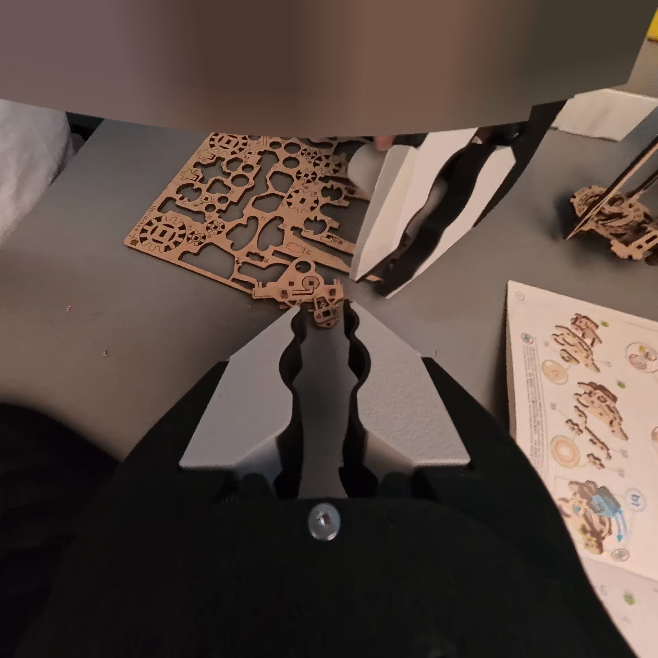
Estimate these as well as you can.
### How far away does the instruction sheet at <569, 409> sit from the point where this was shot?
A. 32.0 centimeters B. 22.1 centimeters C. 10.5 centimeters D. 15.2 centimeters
D. 15.2 centimeters

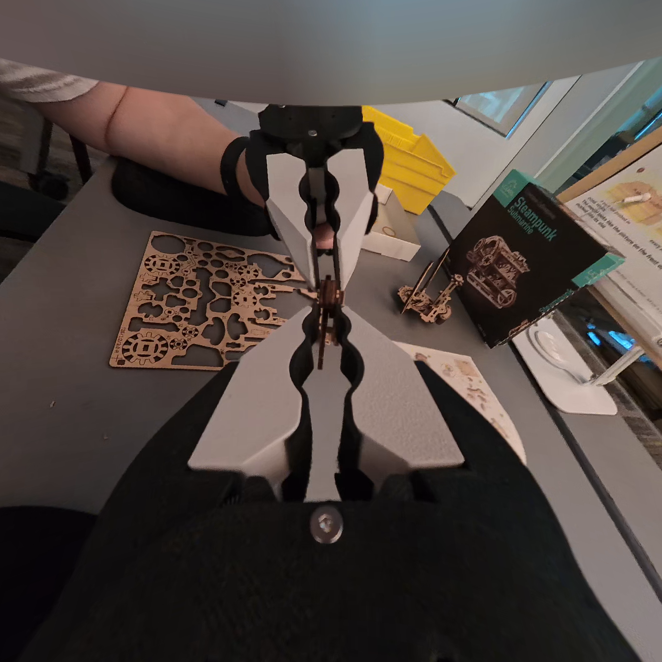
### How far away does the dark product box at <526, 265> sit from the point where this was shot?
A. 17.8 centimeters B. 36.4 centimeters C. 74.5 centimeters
B. 36.4 centimeters

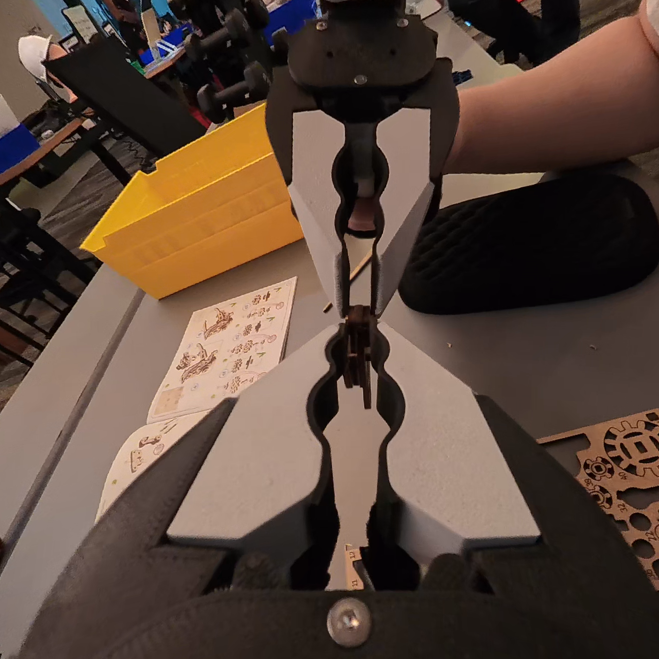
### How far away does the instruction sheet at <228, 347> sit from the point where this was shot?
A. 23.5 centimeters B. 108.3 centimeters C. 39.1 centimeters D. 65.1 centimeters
C. 39.1 centimeters

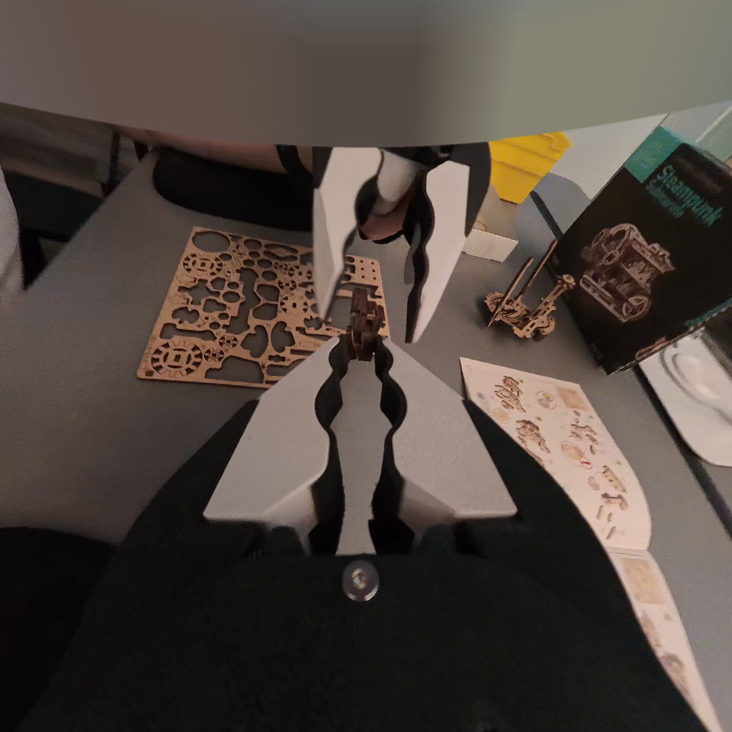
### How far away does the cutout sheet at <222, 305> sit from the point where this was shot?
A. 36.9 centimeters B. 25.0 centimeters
B. 25.0 centimeters

